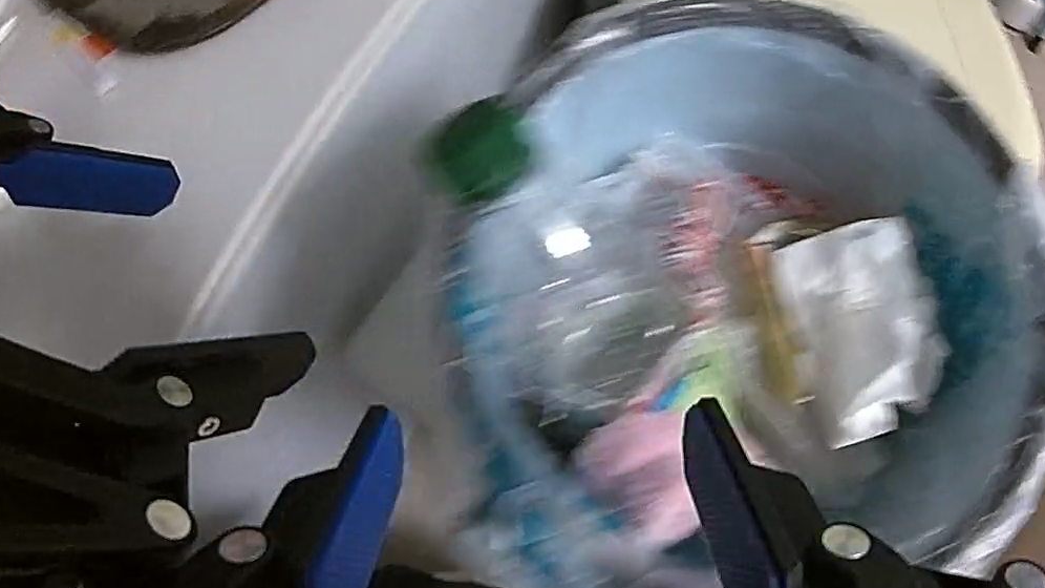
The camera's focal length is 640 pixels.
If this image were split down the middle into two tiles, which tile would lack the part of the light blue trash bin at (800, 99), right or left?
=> left
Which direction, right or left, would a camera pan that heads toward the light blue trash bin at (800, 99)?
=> right
